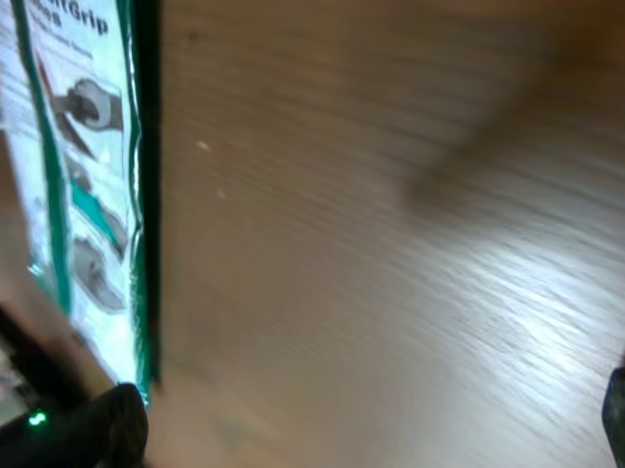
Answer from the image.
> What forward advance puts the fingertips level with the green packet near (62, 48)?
Approx. 4.5 in
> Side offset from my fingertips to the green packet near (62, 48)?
4.5 in left
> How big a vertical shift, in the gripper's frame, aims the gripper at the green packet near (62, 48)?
2.8 in up
